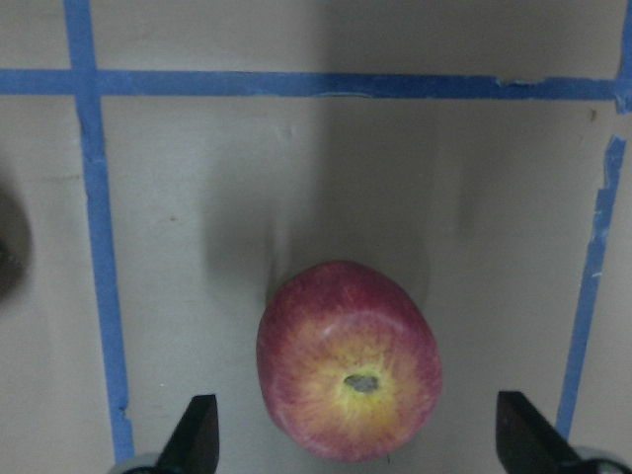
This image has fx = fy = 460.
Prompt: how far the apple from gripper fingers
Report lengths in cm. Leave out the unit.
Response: 1.4

